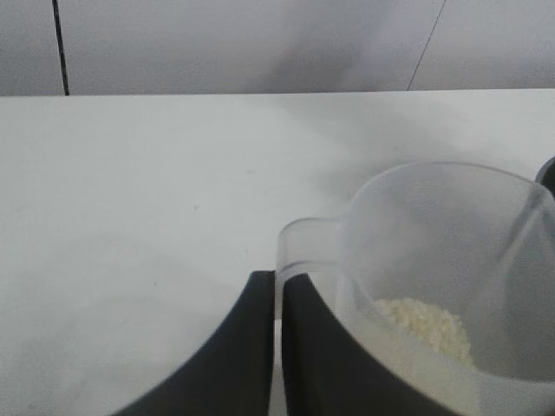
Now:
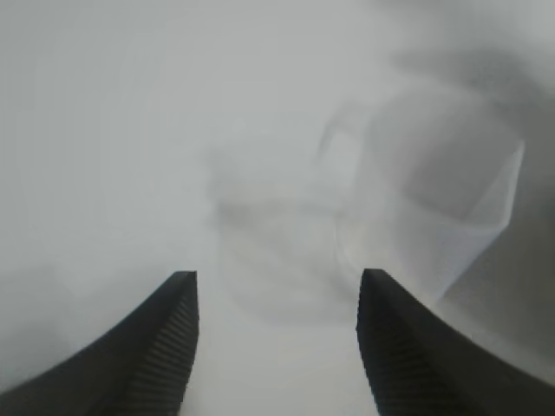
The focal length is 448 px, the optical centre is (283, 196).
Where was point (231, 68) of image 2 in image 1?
[117, 184]
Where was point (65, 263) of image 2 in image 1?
out of view
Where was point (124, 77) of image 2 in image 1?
out of view
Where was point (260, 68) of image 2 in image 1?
[155, 183]
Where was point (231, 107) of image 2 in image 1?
[115, 242]
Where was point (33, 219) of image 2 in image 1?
out of view
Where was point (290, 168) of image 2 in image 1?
[192, 327]
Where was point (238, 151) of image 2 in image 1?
[121, 307]
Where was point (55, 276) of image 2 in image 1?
out of view
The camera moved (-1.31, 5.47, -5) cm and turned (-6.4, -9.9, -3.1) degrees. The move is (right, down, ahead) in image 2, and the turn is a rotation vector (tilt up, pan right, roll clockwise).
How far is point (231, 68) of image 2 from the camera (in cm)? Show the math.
In image 1: (117, 184)
Lens distortion: small
Without the rotation = (117, 184) rotated by (6.4, 9.9, 3.1) degrees = (202, 129)
Disparity in y = 129 - 68 = 61 px
Pixels from centre = 129 - 196 = -67 px
Depth = (focal length × move down - pixels from centre × move ahead) / disparity = (448 × 5.47 - (-67) × (-5)) / 61 = (2450.56 - 335) / 61 = 2115.56 / 61 = 34.7 cm
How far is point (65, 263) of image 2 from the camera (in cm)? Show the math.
In image 1: out of view, so can't triangulate
Depth by eye ≈ 22.3 cm
